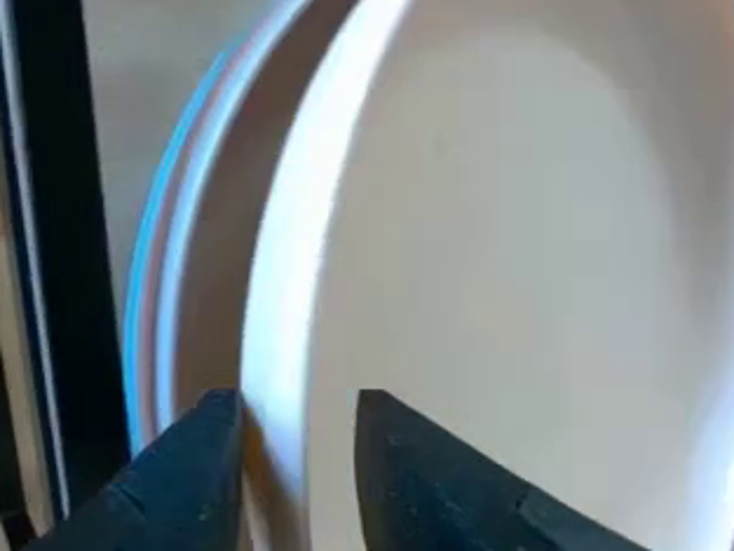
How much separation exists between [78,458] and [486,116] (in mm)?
109

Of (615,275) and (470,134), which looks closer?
(470,134)

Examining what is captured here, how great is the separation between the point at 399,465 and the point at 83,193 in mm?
63

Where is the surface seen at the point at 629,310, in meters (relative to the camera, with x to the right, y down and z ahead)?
(0.067, 0.009, 0.212)

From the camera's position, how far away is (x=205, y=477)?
74 millimetres

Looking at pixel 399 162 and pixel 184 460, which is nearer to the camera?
pixel 184 460

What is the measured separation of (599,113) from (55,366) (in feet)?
0.46

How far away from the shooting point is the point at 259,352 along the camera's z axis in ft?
0.33

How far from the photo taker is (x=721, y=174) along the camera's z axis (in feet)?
0.72

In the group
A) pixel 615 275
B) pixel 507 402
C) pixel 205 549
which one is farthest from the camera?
pixel 615 275

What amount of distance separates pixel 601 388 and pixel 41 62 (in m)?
0.16

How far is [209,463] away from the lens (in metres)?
0.08

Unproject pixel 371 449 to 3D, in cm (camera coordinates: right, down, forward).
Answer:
(0.0, 2.1, 9.3)

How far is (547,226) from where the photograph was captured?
190mm

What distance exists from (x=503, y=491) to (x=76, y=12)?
0.09 meters

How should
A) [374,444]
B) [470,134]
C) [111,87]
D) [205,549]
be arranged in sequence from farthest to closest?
[470,134] > [111,87] > [374,444] > [205,549]

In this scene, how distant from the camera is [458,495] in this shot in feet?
0.24

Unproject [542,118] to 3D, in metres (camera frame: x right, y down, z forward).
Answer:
(0.039, -0.035, 0.181)

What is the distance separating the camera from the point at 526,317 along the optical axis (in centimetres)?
18.9

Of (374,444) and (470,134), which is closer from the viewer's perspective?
(374,444)

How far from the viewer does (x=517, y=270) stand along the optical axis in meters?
0.18

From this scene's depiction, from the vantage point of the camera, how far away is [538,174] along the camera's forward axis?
184 millimetres

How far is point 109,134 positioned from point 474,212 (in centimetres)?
8.0
